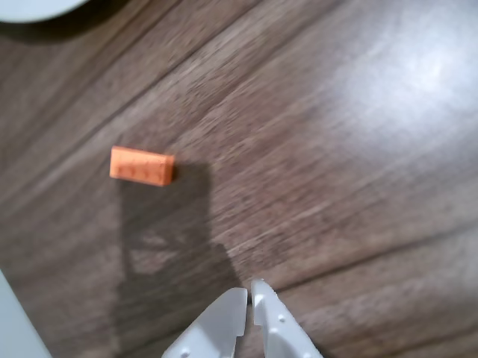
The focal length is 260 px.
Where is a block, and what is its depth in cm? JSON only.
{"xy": [142, 165], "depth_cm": 14.9}
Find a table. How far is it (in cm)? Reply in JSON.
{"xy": [359, 149], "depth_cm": 12.9}
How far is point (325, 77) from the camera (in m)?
0.130
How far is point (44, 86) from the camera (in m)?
0.177
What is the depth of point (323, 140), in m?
0.133
